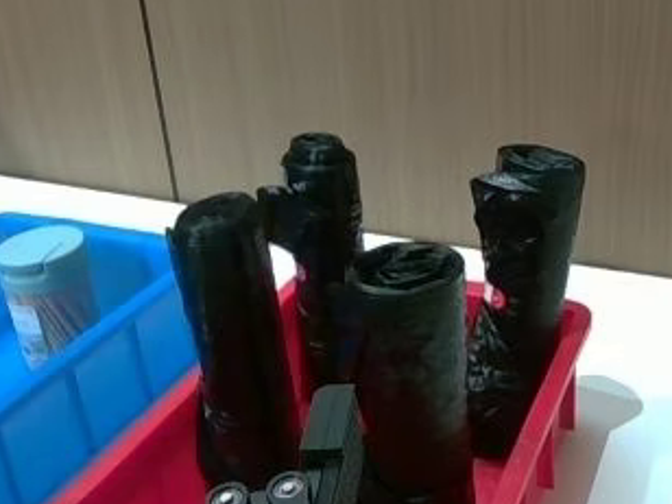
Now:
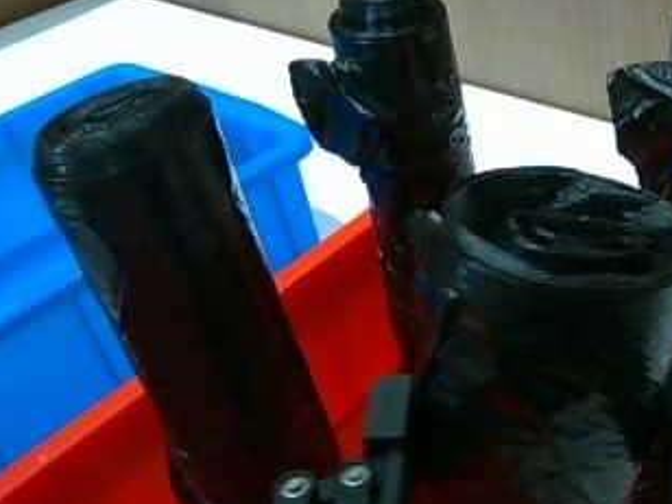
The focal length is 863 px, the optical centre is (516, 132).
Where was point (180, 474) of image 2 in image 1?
[214, 446]
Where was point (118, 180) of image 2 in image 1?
[229, 244]
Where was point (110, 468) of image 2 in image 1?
[160, 453]
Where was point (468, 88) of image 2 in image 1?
hidden
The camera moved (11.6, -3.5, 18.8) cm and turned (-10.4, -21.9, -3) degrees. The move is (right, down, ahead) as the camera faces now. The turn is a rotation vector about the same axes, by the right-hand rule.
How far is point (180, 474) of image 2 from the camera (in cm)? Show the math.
Same point in image 1: (214, 446)
Lens distortion: small
Without the rotation = (214, 446) rotated by (10.4, 21.9, 3) degrees = (551, 258)
Parallax in x = 551 − 180 = 371 px
Pixels from centre = 551 − 516 = 35 px
Depth = (focal length × move right − pixels from centre × move ahead) / parallax = (863 × 11.6 − 35 × 18.8) / 371 = (10010.8 − 658) / 371 = 9352.8 / 371 = 25.2 cm
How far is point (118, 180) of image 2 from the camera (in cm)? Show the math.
Same point in image 1: (229, 244)
Lens distortion: small
Without the rotation = (229, 244) rotated by (10.4, 21.9, 3) degrees = (569, 77)
Parallax in x = 569 − 118 = 451 px
Pixels from centre = 569 − 516 = 53 px
Depth = (focal length × move right − pixels from centre × move ahead) / parallax = (863 × 11.6 − 53 × 18.8) / 451 = (10010.8 − 996.4) / 451 = 9014.4 / 451 = 20.0 cm
